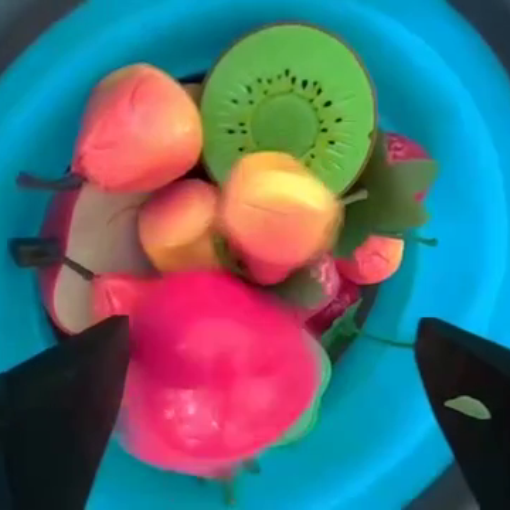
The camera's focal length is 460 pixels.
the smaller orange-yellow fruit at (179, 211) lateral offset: 2.5 centimetres left
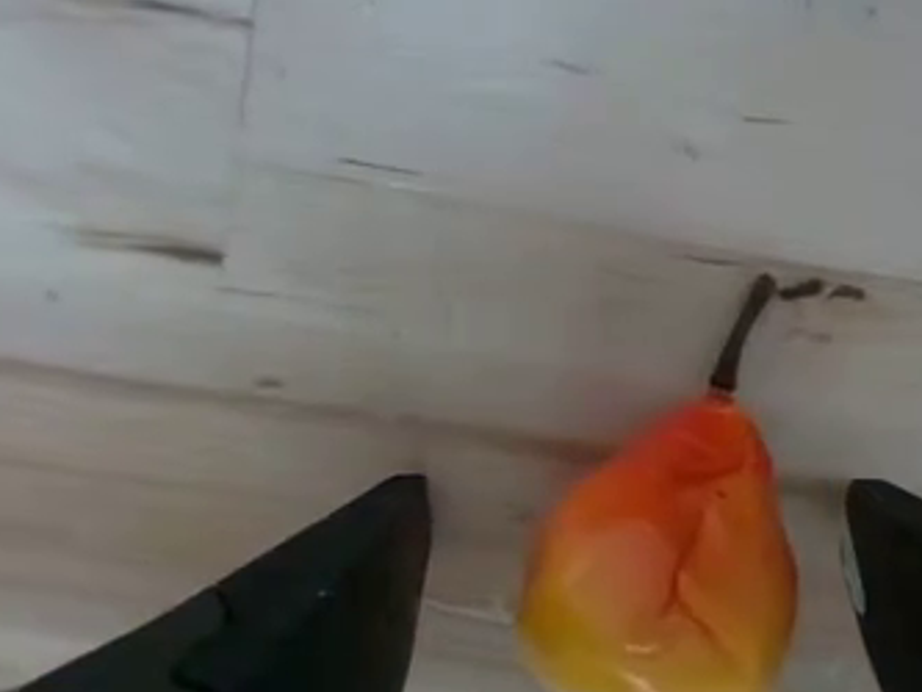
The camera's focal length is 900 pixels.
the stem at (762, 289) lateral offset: 1.4 centimetres right
